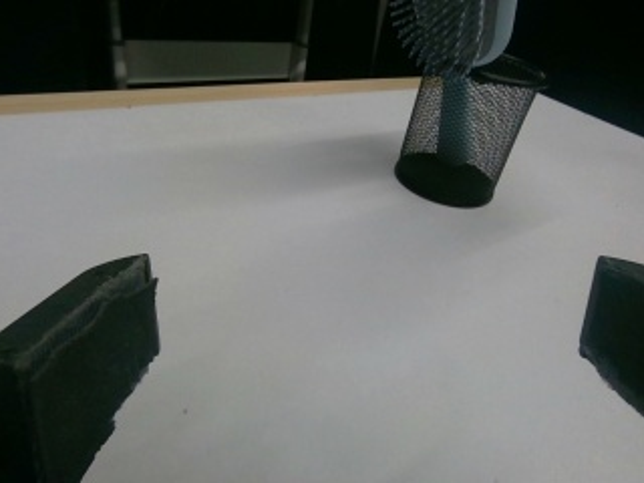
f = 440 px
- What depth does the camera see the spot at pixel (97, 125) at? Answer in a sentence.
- The estimated depth of the spot at pixel (97, 125) from the camera is 34 centimetres.
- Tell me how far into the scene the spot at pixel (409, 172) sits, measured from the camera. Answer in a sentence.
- The z-distance from the camera to the spot at pixel (409, 172) is 34 centimetres.
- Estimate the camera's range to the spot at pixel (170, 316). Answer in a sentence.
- From the viewpoint of this photo, the spot at pixel (170, 316) is 21 centimetres away.
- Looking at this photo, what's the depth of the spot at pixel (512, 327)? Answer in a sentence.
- Measured from the camera, the spot at pixel (512, 327) is 24 centimetres away.
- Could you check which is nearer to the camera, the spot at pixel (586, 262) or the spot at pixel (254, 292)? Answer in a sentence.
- Comparing how far the spot at pixel (586, 262) and the spot at pixel (254, 292) are from the camera, the nearer is the spot at pixel (254, 292).
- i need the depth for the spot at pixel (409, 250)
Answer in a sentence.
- The range from the camera to the spot at pixel (409, 250) is 28 centimetres.
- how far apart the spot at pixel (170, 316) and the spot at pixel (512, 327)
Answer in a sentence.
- The spot at pixel (512, 327) lies at a distance from the spot at pixel (170, 316) of about 18 centimetres.
